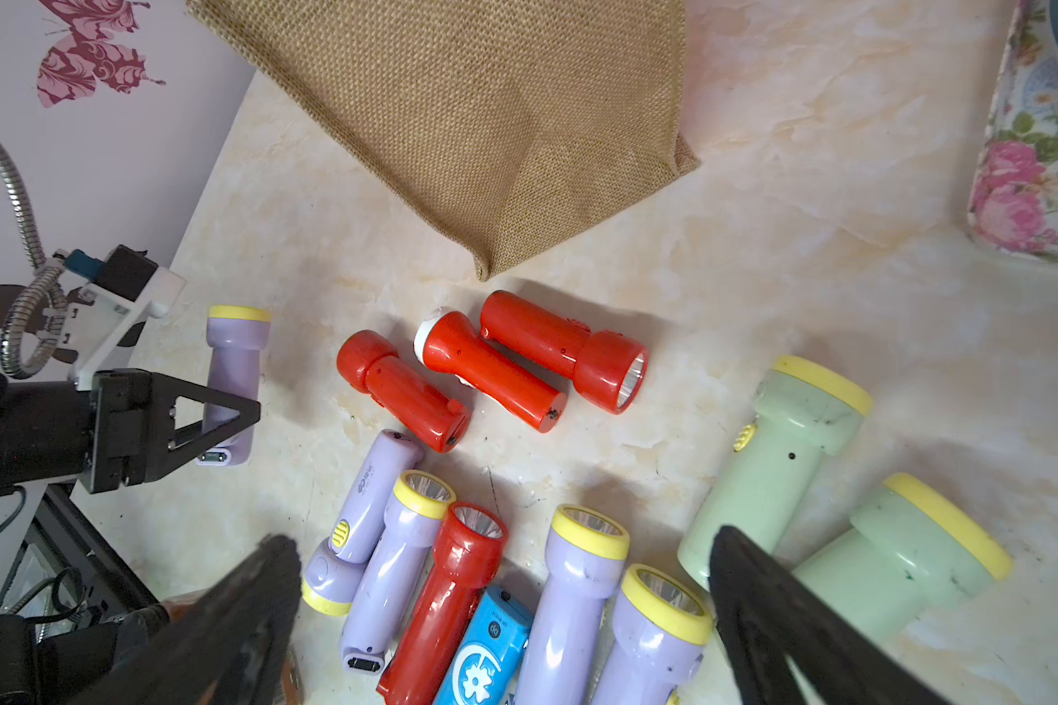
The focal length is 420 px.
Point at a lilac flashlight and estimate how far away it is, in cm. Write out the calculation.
Location: (420, 499)
Edges: (369, 563), (415, 583)
Apparent span = √((415 − 369)² + (583 − 563)²) = 50 px
True span ≈ 3.6 cm
Depth = focal length × true span ÷ apparent span = 420 × 3.6 ÷ 50 = 30.2 cm
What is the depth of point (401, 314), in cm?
39.9
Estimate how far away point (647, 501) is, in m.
0.268
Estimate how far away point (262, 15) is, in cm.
17.2
